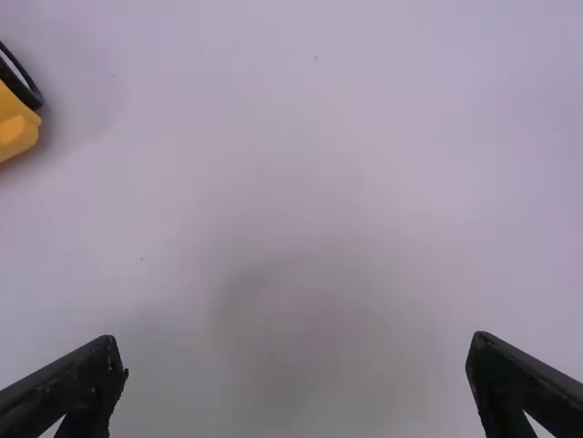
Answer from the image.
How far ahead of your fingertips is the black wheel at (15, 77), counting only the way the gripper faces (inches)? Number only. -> 1.8
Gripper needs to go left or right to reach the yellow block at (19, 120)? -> left
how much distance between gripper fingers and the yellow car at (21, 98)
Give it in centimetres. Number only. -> 11.3
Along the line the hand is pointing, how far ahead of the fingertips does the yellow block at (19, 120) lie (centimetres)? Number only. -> 3.8
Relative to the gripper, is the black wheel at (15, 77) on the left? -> yes
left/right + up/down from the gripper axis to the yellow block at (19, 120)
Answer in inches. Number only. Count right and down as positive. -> [-3.3, -2.1]
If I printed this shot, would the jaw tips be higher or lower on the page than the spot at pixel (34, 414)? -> higher
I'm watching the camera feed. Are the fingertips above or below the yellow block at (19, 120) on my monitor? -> below
